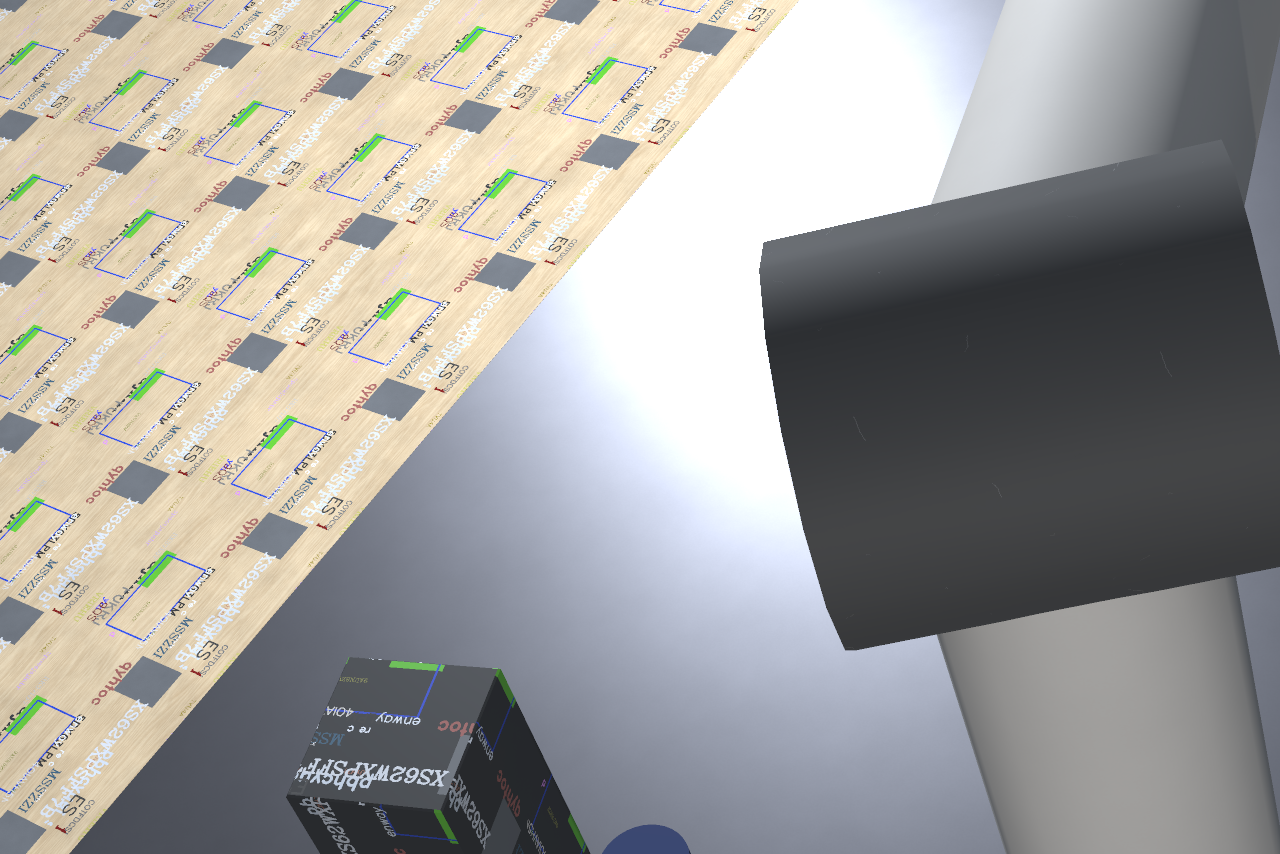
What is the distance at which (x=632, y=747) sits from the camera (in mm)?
1292

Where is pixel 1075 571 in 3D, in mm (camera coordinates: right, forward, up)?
(101, 632, -33)

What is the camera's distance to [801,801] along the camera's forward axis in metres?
1.24

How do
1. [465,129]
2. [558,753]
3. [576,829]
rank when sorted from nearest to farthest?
1. [576,829]
2. [558,753]
3. [465,129]

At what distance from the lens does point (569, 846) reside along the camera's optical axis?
112.9 cm

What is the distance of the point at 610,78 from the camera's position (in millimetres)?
3008

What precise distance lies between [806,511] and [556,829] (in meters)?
0.52

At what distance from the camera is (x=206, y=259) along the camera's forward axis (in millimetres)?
2980

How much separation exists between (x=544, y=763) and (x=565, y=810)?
0.102 feet

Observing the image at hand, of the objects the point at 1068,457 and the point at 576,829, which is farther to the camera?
the point at 576,829

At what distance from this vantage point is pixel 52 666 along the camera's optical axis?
8.560 ft

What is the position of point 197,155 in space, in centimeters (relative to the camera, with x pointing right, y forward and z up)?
(-50.4, 311.7, 30.9)

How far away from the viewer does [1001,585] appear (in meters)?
0.63

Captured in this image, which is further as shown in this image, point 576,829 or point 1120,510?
point 576,829

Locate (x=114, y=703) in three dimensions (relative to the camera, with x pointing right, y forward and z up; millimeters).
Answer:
(-490, 2553, -258)

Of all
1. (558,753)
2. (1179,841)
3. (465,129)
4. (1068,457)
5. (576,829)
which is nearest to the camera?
(1068,457)

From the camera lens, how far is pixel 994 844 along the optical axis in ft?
3.94

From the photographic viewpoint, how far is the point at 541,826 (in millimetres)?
1103

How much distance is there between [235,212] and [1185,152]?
96.57 inches

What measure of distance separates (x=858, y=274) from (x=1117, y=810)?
18.1 cm

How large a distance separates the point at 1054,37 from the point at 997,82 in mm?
19

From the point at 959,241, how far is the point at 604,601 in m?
0.74

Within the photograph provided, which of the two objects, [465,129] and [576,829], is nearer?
[576,829]
